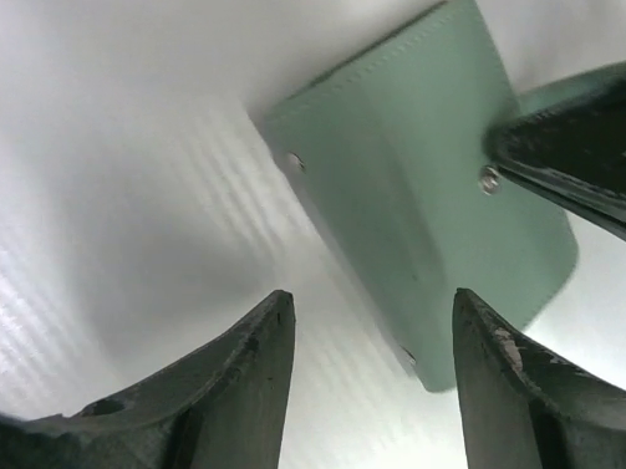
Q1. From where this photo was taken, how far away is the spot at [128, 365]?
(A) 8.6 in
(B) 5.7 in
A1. (B) 5.7 in

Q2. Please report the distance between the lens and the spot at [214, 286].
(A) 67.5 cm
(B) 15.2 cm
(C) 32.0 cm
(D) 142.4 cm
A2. (B) 15.2 cm

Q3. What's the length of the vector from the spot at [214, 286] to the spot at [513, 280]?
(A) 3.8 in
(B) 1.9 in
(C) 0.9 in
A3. (A) 3.8 in

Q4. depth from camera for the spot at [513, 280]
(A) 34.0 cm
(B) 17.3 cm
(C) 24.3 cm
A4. (B) 17.3 cm

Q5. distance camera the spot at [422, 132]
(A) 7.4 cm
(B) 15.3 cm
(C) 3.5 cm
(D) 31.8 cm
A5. (B) 15.3 cm

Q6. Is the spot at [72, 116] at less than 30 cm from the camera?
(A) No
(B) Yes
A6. (B) Yes

